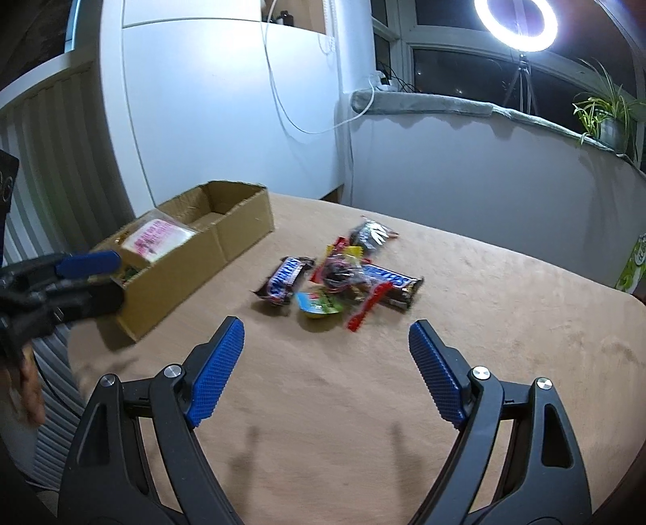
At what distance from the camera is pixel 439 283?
0.802 feet

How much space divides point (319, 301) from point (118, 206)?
43.7cm

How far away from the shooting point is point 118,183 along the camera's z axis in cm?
28.1

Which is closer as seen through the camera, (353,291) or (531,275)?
(353,291)

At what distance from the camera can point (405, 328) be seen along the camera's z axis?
0.204 m

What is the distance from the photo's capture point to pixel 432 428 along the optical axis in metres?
0.129

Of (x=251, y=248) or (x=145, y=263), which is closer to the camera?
(x=145, y=263)

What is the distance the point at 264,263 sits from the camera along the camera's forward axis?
29.3 cm

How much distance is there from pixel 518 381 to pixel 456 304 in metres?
0.102

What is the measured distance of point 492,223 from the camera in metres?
0.617

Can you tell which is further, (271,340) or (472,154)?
(472,154)

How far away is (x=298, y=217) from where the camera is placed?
0.379 metres

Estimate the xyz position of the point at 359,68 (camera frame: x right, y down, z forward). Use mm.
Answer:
(125, -673, 693)

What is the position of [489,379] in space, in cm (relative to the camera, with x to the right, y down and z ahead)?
(5.5, 4.1, 6.2)

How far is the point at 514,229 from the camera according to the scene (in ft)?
1.902

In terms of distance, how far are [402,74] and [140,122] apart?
136.2 cm

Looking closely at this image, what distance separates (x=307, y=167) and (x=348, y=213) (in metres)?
0.343

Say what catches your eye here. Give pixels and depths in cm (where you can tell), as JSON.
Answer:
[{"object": "open brown cardboard box", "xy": [226, 246], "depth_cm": 28.2}, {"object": "dark foil packet", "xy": [370, 234], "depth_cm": 28.6}, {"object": "small round green-and-yellow cup", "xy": [319, 307], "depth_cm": 20.8}, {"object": "red-edged clear packet", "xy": [347, 279]}]
